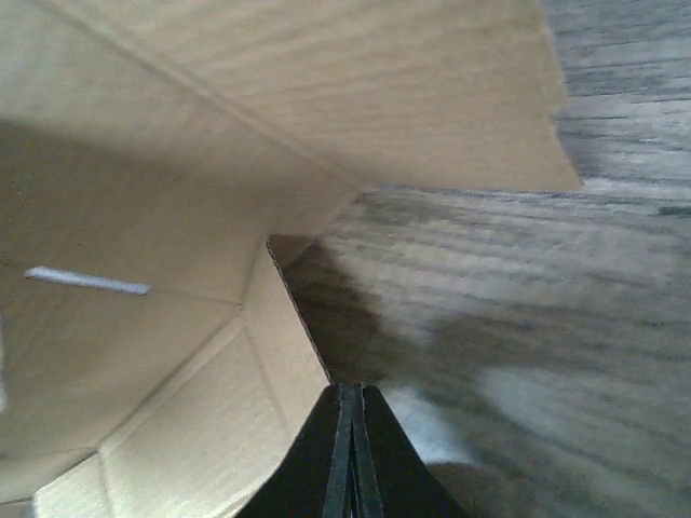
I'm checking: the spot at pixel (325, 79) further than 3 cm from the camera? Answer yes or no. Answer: yes
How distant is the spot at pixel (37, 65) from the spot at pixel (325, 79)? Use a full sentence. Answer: The estimated distance from the spot at pixel (37, 65) to the spot at pixel (325, 79) is 4.8 cm.
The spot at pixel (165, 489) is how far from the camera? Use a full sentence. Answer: From the lens, the spot at pixel (165, 489) is about 15.9 cm away.
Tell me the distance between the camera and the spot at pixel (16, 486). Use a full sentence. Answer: The estimated depth of the spot at pixel (16, 486) from the camera is 18.7 cm.
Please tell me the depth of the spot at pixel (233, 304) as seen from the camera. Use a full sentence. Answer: The distance from the camera to the spot at pixel (233, 304) is 14.9 cm.
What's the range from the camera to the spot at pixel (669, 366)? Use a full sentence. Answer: Seen from the camera, the spot at pixel (669, 366) lies at a depth of 8.2 cm.
